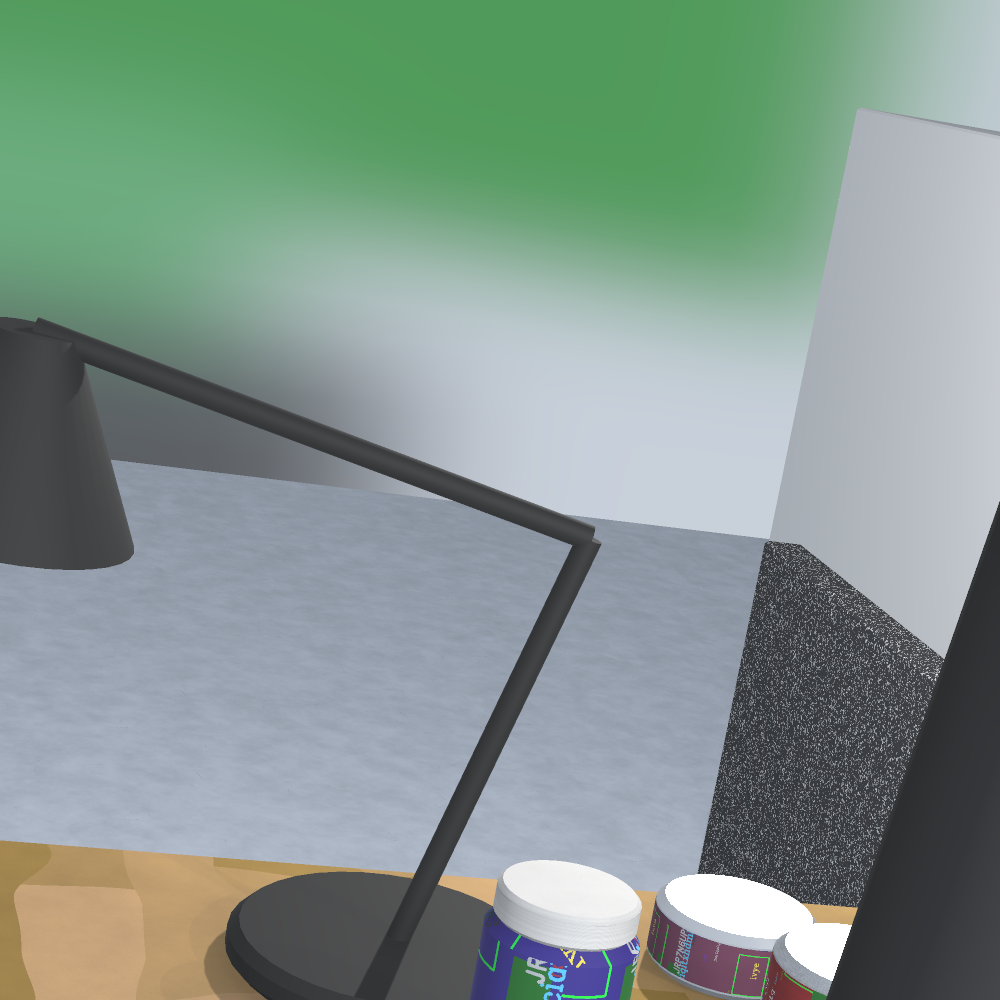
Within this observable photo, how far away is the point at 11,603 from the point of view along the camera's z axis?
407.7cm

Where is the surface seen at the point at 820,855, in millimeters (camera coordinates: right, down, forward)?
(355, 394, 2401)

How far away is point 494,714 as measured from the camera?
1022mm

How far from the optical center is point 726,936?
42.33 inches

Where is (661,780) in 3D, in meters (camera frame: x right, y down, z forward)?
(0.278, 0.482, 3.727)

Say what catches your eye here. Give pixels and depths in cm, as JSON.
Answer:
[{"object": "can", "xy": [720, 933], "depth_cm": 107.6}]

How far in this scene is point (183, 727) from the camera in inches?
140.80

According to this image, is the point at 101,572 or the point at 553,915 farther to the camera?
the point at 101,572

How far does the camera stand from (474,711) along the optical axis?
392.1cm

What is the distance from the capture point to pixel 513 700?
3.337ft

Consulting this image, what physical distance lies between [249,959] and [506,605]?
3.669 metres

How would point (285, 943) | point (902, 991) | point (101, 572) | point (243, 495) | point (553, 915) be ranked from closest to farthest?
point (902, 991)
point (553, 915)
point (285, 943)
point (101, 572)
point (243, 495)

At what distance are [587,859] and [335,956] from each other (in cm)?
233.3

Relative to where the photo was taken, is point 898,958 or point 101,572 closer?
point 898,958

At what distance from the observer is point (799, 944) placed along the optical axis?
88.3 cm

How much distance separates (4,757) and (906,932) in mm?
3028

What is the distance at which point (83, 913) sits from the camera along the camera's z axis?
1053 millimetres

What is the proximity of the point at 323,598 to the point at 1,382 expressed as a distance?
3547 mm
